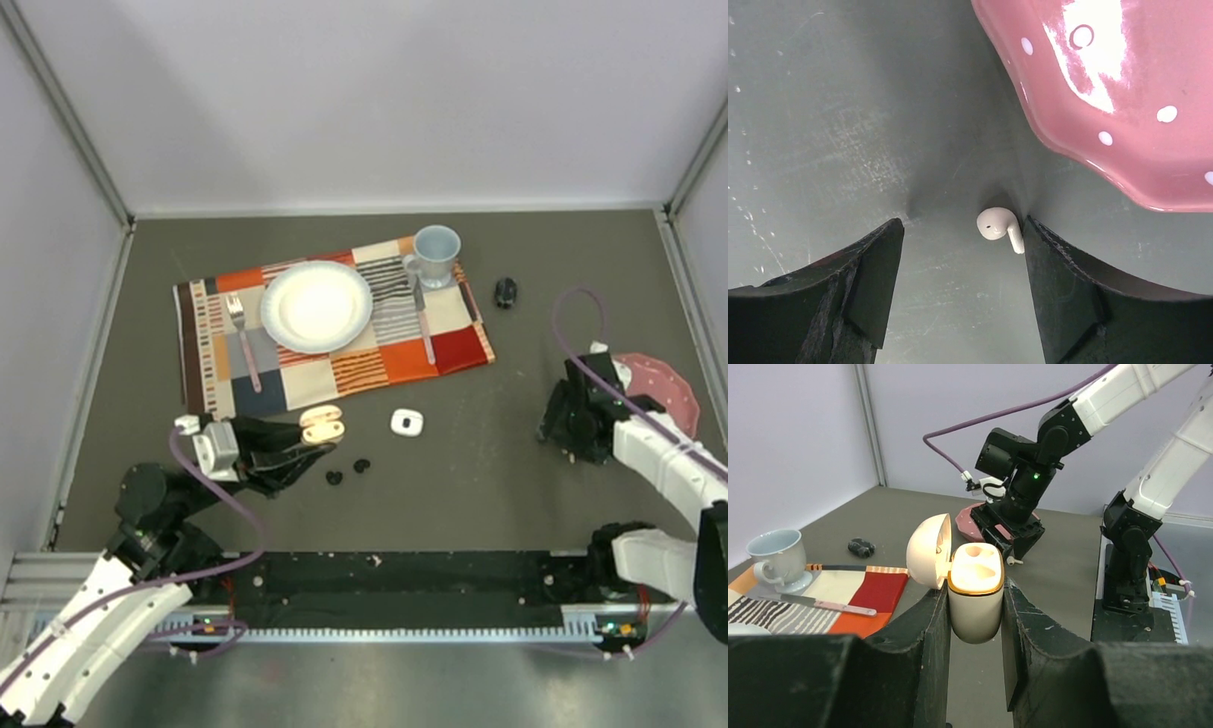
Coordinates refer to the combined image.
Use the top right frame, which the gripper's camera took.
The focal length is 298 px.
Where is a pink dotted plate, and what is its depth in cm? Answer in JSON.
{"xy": [1122, 99], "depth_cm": 11.0}
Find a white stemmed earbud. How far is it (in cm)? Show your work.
Pixel: (999, 226)
Endpoints: (978, 215), (1021, 235)
Size in pixels = √((1021 − 978)² + (235 − 215)²) = 47 px
Actual size ≈ 2.4 cm
Distance from the camera = focal length × actual size / size in pixels = 298 × 2.4 / 47 = 15.2 cm
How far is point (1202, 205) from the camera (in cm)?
10.8
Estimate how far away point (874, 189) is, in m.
0.15
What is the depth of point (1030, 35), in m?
0.10
